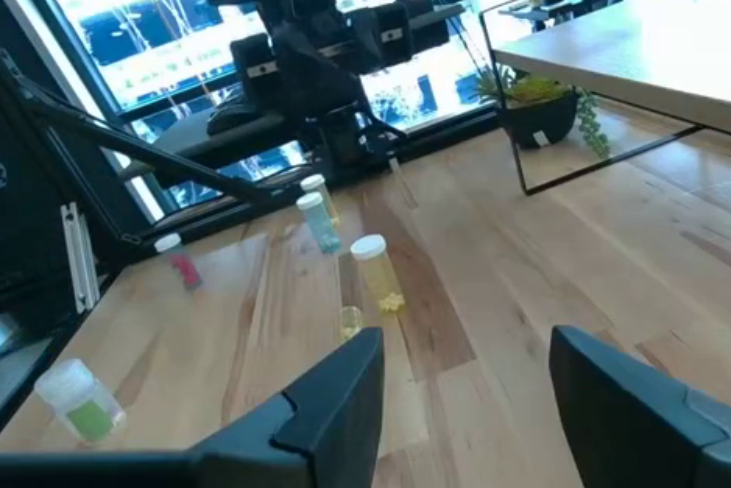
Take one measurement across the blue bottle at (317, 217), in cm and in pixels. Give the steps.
Real size ≈ 6.5 cm
Edge pixels: (306, 196), (335, 249)
Size in pixels = √((335 - 306)² + (249 - 196)²) = 60 px
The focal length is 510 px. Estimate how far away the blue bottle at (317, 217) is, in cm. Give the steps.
Depth = focal length · real size / size in pixels = 510 · 6.5 / 60 = 55.2 cm
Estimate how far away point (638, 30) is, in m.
0.347
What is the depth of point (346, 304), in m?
0.444
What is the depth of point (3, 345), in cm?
59.8
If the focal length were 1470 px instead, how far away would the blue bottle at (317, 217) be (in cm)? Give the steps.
Depth = focal length · real size / size in pixels = 1470 · 6.5 / 60 = 159.2 cm
